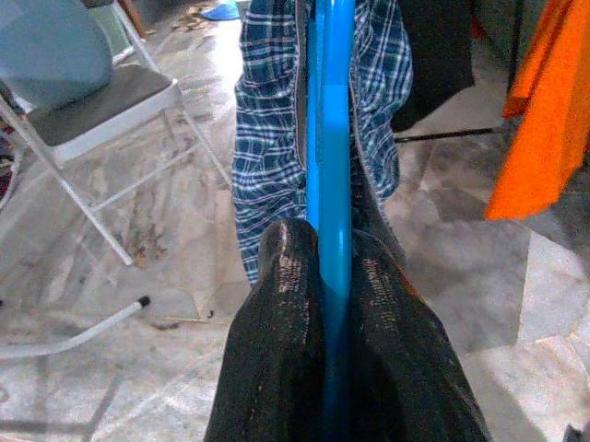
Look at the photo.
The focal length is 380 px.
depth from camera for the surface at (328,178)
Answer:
~7.9 centimeters
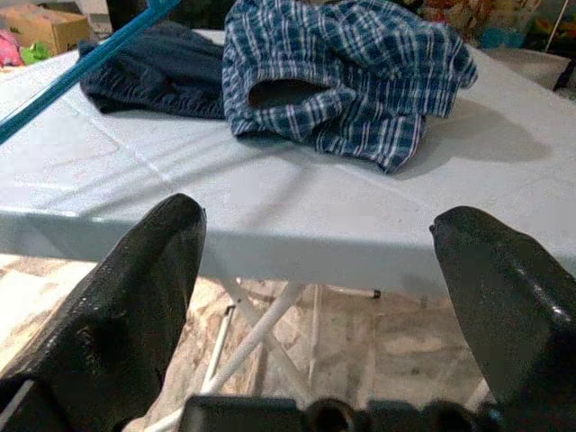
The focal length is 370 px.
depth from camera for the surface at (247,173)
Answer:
~28.2 centimeters
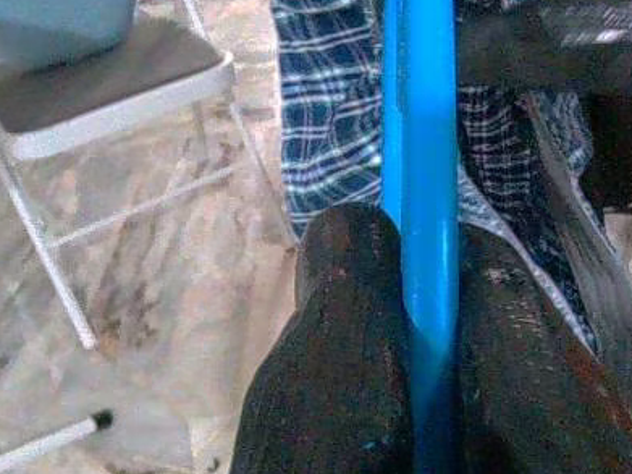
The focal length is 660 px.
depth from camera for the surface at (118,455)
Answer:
~98.7 centimeters
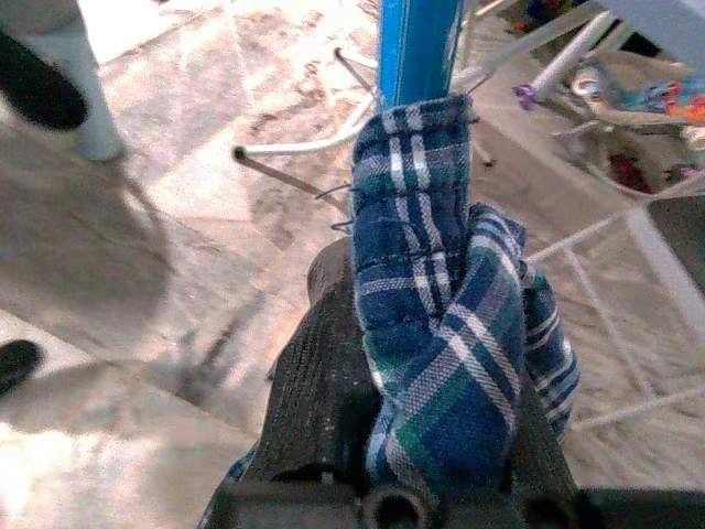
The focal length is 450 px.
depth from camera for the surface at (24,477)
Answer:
~65.0 centimeters
